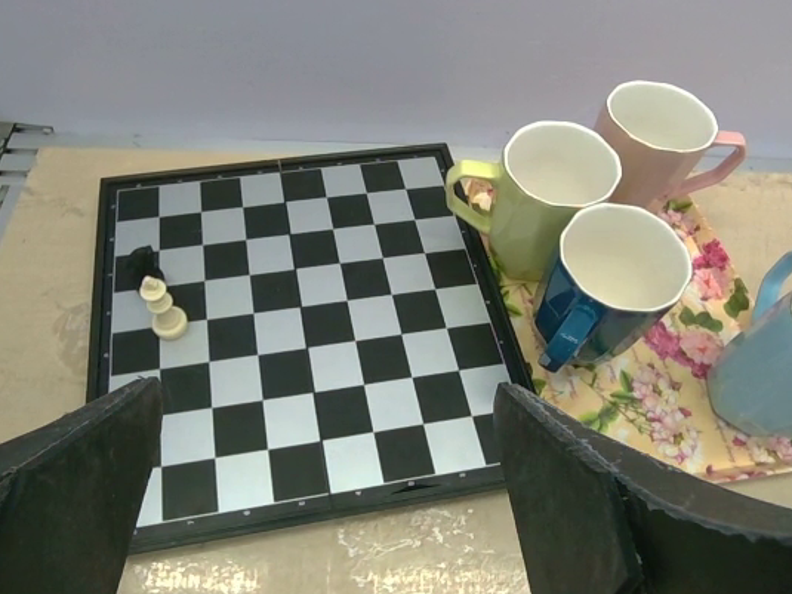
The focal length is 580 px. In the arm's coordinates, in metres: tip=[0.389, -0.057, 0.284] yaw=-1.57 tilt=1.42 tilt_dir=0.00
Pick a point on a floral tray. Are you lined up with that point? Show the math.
Floral tray: pixel (643, 399)
Where the gripper would land, going straight down: (335, 566)
Gap right in the image ~ 0.231 m
Gap up in the image ~ 0.116 m
Image right, in the arm's axes = (cos(yaw), sin(yaw)) = (cos(-1.57), sin(-1.57)) = (0.001, -1.000)
Image up, in the arm's axes = (-sin(yaw), cos(yaw)) = (1.000, 0.001)
Move = gap right * image right + gap up * image up = 0.231 * (0.001, -1.000) + 0.116 * (1.000, 0.001) = (0.116, -0.231) m
Target = tip + move = (0.389, -0.057) + (0.116, -0.231) = (0.505, -0.288) m
Length of the move = sqrt(0.116**2 + (-0.231)**2) = 0.258 m
Lined up (within 0.02 m)? 0.258 >= 0.02, so no
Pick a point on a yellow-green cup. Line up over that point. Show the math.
Yellow-green cup: pixel (558, 169)
Where the gripper would land, going straight down: (335, 566)
Gap right in the image ~ 0.165 m
Gap up in the image ~ 0.262 m
Image right, in the arm's axes = (cos(yaw), sin(yaw)) = (cos(-1.57), sin(-1.57)) = (0.001, -1.000)
Image up, in the arm's axes = (-sin(yaw), cos(yaw)) = (1.000, 0.001)
Move = gap right * image right + gap up * image up = 0.165 * (0.001, -1.000) + 0.262 * (1.000, 0.001) = (0.262, -0.165) m
Target = tip + move = (0.389, -0.057) + (0.262, -0.165) = (0.651, -0.222) m
Length of the move = sqrt(0.262**2 + (-0.165)**2) = 0.310 m
Lined up already (within 0.02 m)? 0.310 >= 0.02, so no
